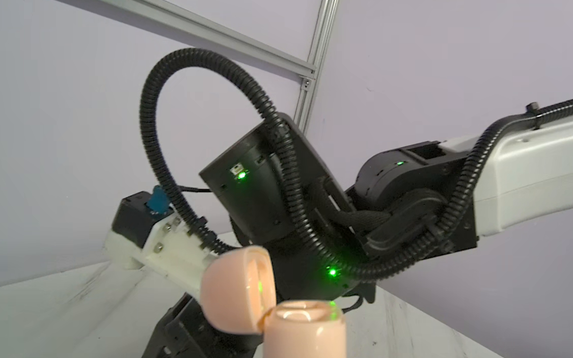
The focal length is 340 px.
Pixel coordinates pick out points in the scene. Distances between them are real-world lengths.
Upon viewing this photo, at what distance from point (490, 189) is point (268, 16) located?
25.06 inches

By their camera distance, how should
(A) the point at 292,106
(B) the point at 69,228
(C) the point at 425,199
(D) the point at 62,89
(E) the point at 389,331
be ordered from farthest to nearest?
(A) the point at 292,106
(E) the point at 389,331
(B) the point at 69,228
(D) the point at 62,89
(C) the point at 425,199

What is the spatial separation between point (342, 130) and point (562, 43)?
1.504ft

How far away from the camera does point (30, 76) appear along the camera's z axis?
0.461 meters

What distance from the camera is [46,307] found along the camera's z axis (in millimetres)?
463

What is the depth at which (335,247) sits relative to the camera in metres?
0.215

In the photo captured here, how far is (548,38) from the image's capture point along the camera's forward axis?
607 mm

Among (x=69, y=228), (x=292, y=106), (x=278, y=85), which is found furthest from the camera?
(x=292, y=106)

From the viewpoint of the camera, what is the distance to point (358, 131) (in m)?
0.838

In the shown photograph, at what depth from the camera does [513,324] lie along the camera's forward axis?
655 mm

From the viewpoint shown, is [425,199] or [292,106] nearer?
[425,199]

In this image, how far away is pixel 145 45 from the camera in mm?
556

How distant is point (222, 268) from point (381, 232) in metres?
0.135

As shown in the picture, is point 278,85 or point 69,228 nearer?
point 69,228

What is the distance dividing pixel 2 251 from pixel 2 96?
198mm

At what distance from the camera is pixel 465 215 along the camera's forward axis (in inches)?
8.10

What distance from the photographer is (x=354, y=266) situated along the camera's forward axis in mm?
207

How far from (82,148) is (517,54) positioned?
76.9 centimetres

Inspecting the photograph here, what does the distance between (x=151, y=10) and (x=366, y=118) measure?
1.633 feet

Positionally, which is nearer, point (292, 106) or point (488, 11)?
point (488, 11)

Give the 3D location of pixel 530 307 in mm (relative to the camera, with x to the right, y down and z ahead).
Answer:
(484, 240, 637)

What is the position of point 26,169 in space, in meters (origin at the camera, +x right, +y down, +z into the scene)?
(-0.346, -0.010, 0.488)

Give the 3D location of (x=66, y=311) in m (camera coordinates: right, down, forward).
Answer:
(-0.286, 0.165, 0.463)
